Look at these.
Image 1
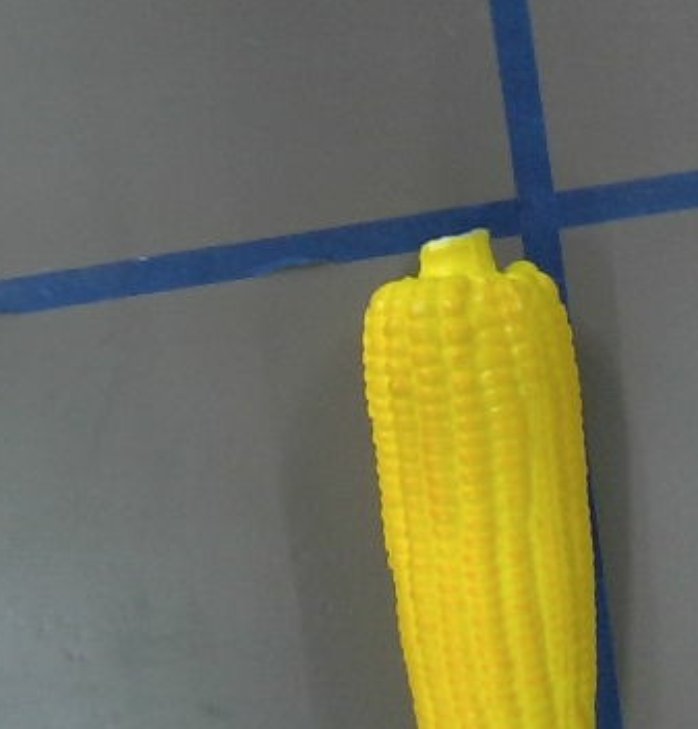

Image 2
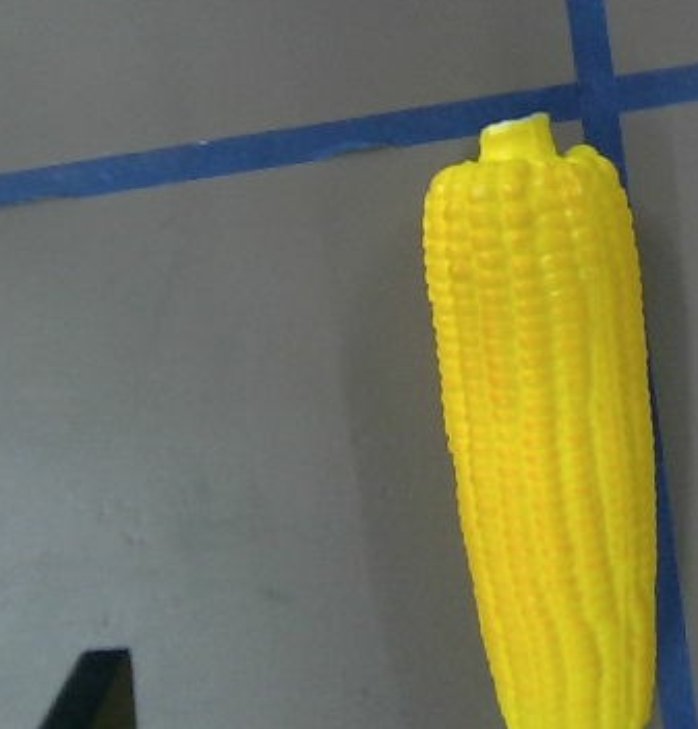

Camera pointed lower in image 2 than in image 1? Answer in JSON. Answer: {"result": "yes"}
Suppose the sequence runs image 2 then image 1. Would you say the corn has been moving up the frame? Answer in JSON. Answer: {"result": "no"}
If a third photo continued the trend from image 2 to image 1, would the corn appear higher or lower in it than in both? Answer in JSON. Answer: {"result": "lower"}
